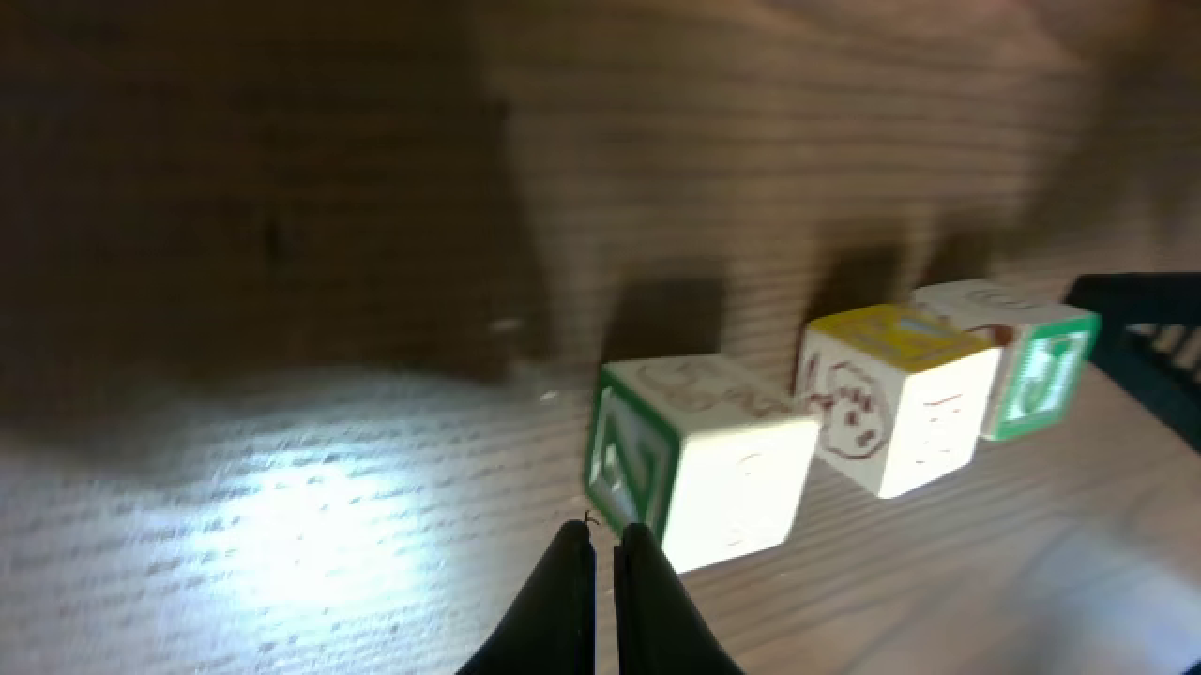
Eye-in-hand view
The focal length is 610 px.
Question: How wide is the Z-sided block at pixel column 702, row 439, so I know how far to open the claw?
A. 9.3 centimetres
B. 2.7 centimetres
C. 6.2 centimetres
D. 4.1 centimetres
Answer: D.

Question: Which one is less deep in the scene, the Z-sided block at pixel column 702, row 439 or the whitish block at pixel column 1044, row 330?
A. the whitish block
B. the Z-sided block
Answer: B.

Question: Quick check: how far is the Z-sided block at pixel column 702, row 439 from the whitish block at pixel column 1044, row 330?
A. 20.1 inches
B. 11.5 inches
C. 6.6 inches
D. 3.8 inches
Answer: D.

